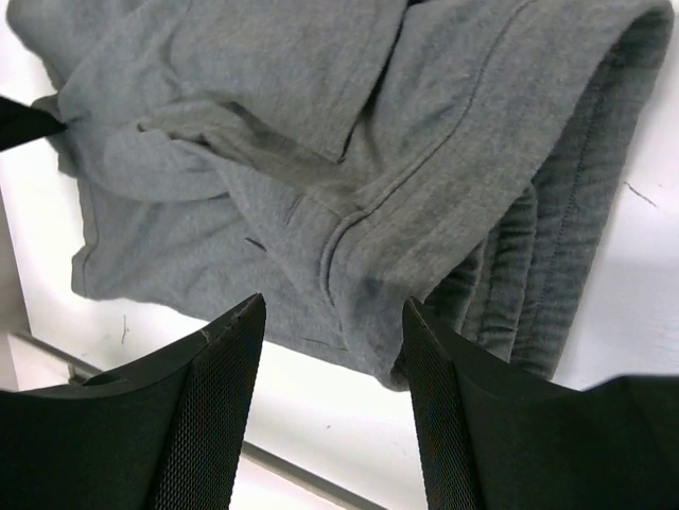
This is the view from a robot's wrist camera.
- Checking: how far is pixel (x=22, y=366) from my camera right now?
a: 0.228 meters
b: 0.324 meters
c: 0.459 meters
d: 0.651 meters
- d: 0.651 meters
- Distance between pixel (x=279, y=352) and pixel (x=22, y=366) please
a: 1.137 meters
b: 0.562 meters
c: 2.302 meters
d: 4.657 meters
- b: 0.562 meters
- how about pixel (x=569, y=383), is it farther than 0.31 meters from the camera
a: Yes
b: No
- b: No
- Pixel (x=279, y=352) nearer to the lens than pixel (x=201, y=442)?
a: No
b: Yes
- a: No
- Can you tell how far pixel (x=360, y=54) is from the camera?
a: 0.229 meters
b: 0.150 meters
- a: 0.229 meters
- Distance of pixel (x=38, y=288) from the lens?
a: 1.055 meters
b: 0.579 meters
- b: 0.579 meters
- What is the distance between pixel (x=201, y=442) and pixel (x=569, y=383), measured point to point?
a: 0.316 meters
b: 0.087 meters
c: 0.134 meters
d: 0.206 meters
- d: 0.206 meters
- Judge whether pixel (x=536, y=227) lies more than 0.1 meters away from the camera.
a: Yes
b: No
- a: Yes
